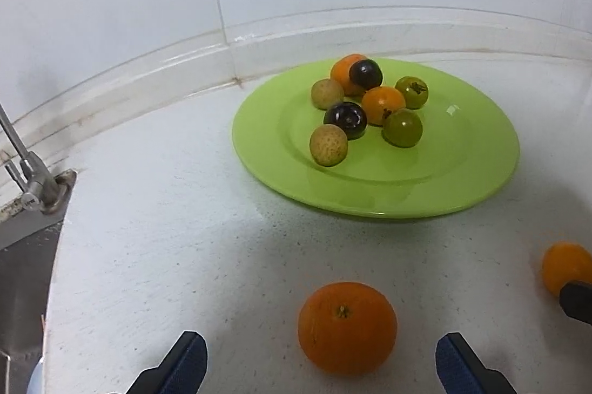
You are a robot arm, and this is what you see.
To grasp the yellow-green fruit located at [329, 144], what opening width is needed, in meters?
0.024 meters
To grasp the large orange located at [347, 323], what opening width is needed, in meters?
0.040 meters
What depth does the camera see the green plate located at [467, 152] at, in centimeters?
21.6 centimeters
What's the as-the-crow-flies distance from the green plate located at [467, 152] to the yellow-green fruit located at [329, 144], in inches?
4.0 inches
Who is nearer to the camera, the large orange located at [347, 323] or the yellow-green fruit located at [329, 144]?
The large orange
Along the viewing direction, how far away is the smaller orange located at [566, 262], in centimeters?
13.8 centimeters
